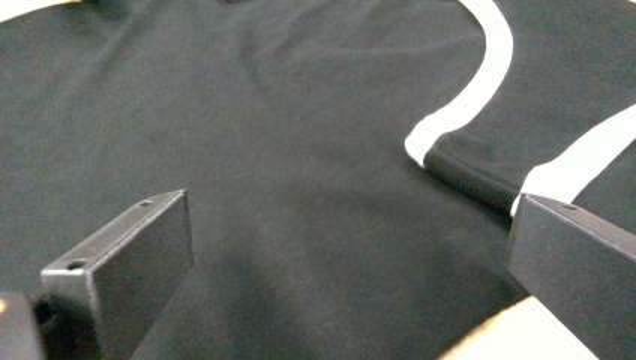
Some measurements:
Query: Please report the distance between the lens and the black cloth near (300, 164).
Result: 13.9 centimeters
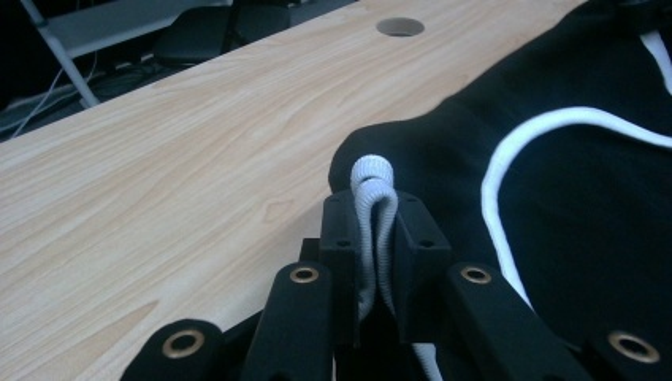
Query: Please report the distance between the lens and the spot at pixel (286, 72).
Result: 30.5 centimeters
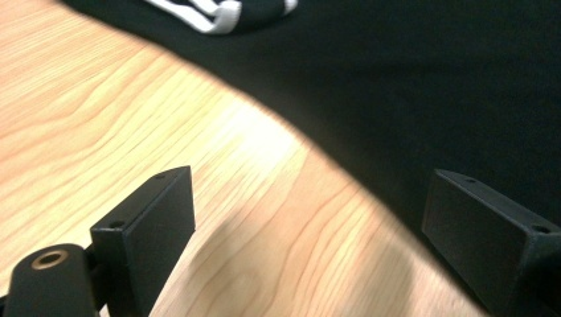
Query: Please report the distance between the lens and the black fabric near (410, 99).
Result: 14.4 centimeters
